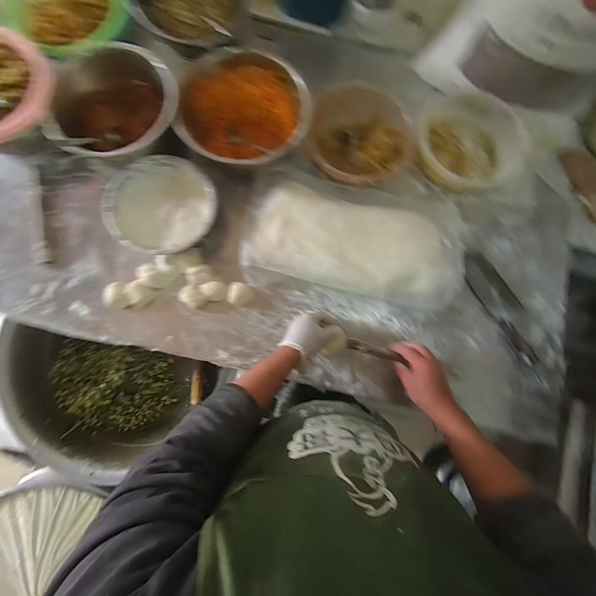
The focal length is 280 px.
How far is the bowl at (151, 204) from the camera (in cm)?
61.9
